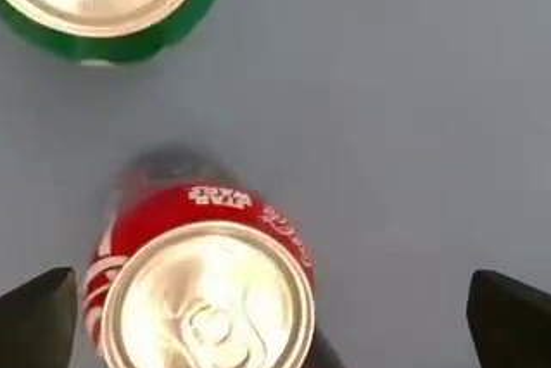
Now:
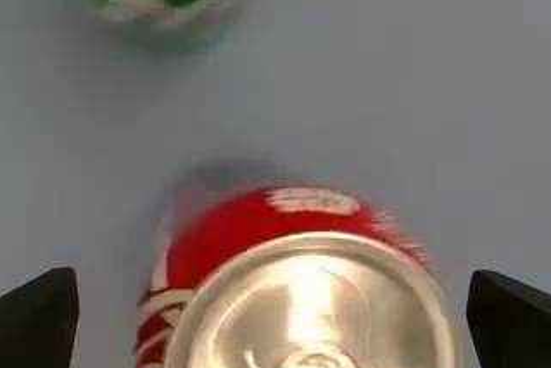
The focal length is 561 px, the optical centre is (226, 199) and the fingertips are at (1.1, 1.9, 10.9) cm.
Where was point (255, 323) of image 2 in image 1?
[170, 282]
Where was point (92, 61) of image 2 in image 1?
[56, 70]
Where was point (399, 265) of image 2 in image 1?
[276, 248]
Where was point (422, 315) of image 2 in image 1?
[284, 279]
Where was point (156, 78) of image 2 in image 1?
[110, 86]
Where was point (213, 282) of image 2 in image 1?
[142, 252]
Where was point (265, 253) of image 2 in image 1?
[180, 233]
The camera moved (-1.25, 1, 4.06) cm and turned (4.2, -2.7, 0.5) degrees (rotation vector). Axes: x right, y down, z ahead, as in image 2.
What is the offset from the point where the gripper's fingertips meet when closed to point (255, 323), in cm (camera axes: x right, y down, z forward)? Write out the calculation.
Same point in image 1: (170, 282)
Lens distortion: small
Without the rotation = (170, 282) rotated by (-4.2, 2.7, -0.5) degrees = (197, 325)
Disparity in x = 197 - 255 = -58 px
Pixels from centre = 197 - 226 = -29 px
Depth = (focal length * move right - pixels from centre * move ahead) / disparity = (561 * (-1.25) - (-29) * 4.06) / (-58) = (-701.25 - (-117.74)) / (-58) = -583.51 / (-58) = 10.1 cm
Right of the camera = (x - centre x) * depth / focal length = (255 - 226) * 10.1 / 561 = 0.5 cm
Down from the camera = (y - centre y) * depth / focal length = (323 - 199) * 10.1 / 561 = 2.2 cm
From the fingertips = (right, down, depth) - fingertips = (0.5, 2.2, 10.1) - (1.1, 1.9, 10.9) = (-0.6, 0.3, -0.8) cm
Between the fingers? yes
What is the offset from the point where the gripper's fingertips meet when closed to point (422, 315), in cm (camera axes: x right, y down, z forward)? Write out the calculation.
Same point in image 1: (284, 279)
Lens distortion: small
Without the rotation = (284, 279) rotated by (-4.2, 2.7, -0.5) degrees = (313, 321)
Disparity in x = 313 - 422 = -109 px
Pixels from centre = 313 - 226 = 87 px
Depth = (focal length * move right - pixels from centre * move ahead) / disparity = (561 * (-1.25) - 87 * 4.06) / (-109) = (-701.25 - 353.22) / (-109) = -1054.47 / (-109) = 9.7 cm
Right of the camera = (x - centre x) * depth / focal length = (422 - 226) * 9.7 / 561 = 3.4 cm
Down from the camera = (y - centre y) * depth / focal length = (315 - 199) * 9.7 / 561 = 2.0 cm
From the fingertips = (right, down, depth) - fingertips = (3.4, 2.0, 9.7) - (1.1, 1.9, 10.9) = (2.3, 0.1, -1.2) cm
Between the fingers? maybe
